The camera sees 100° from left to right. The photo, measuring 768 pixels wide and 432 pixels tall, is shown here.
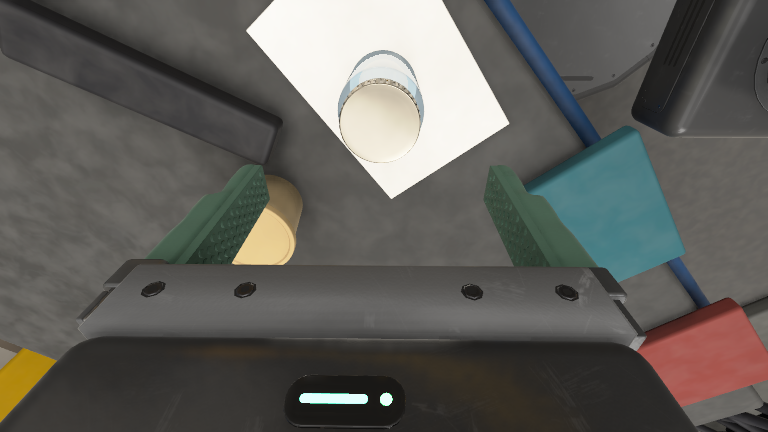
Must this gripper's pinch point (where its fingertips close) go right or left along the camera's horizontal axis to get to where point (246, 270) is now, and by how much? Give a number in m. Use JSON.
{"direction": "left", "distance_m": 0.029}

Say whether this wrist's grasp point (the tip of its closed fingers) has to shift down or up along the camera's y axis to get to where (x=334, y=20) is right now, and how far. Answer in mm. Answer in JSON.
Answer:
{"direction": "up", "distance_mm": 186}

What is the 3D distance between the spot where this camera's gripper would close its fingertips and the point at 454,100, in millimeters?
261

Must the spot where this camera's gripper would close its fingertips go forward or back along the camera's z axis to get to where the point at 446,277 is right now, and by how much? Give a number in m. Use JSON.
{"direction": "back", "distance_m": 0.088}

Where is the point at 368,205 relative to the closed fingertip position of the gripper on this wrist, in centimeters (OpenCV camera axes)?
(-1.8, 0.2, 30.2)

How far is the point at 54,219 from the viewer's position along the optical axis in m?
0.489

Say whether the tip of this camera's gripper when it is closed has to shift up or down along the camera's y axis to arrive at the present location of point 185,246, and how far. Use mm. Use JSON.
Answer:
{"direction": "down", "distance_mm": 27}

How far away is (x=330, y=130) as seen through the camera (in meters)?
0.404

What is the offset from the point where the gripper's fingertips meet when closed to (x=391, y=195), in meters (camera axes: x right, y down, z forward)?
(0.015, -0.012, 0.289)

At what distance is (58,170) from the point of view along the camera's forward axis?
0.442 m

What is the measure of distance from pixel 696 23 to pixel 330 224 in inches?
19.15

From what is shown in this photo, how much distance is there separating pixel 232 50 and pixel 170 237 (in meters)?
0.326

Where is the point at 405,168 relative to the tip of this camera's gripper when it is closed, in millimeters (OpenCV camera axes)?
(33, -46, 265)

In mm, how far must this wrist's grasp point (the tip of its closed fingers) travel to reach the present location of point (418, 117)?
110

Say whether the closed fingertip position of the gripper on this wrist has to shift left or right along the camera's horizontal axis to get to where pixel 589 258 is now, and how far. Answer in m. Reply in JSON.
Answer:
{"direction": "right", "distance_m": 0.067}

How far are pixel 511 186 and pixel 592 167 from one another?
33.3 centimetres

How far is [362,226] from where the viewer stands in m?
0.486

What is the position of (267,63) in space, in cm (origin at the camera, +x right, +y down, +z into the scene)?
(-13.1, -17.1, 36.2)

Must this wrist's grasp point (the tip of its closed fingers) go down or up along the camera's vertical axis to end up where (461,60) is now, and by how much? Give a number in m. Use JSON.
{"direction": "up", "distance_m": 0.154}

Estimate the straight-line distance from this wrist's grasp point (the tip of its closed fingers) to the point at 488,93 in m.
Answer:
0.275
